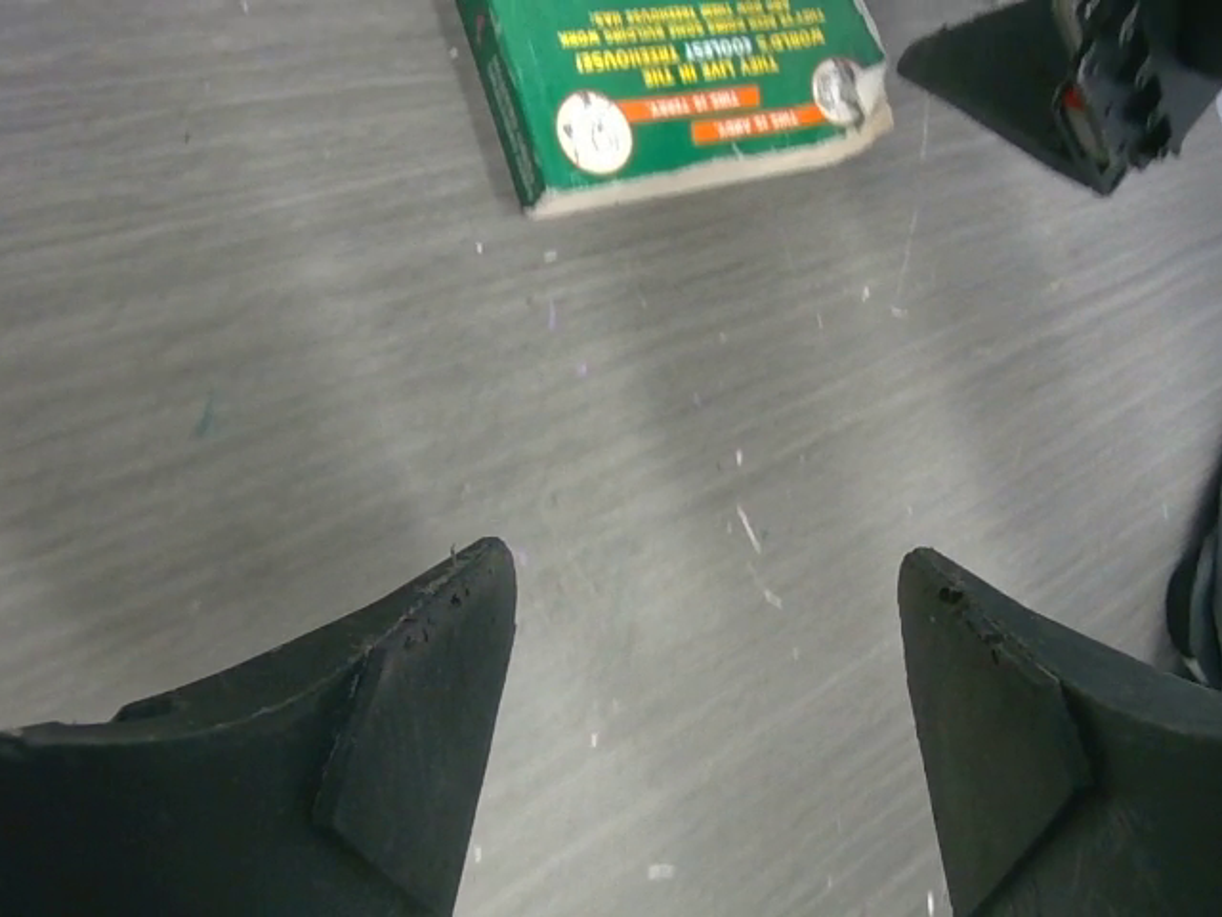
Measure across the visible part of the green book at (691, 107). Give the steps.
True size ≈ 13.1 cm
Edge pixels: (491, 107), (888, 107)
Apparent size = 888 − 491 = 397 px
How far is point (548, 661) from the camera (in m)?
0.248
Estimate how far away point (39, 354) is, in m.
0.189
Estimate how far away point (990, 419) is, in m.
0.351
